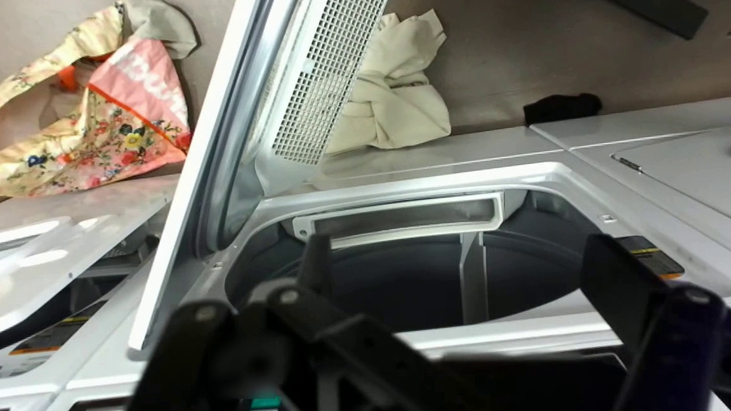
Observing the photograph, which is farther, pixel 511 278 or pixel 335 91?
pixel 511 278

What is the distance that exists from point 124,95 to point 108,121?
7.0 centimetres

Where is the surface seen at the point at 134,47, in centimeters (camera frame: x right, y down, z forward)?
(-51.9, -35.6, 104.2)

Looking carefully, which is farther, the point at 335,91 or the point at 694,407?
the point at 335,91

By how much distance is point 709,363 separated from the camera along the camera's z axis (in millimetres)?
86

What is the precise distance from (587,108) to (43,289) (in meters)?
1.167

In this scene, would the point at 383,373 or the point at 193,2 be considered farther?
the point at 193,2

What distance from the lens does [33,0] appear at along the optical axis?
1125mm

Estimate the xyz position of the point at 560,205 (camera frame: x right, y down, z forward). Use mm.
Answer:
(320, -1, 764)

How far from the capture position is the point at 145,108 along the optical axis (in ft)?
3.739

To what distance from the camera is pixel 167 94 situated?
1.165 metres

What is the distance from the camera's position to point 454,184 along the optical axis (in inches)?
33.69

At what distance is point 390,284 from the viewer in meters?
0.994

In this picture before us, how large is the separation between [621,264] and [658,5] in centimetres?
116.3

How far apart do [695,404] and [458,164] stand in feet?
2.868

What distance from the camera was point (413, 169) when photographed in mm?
943

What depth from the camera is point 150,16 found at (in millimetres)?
1040
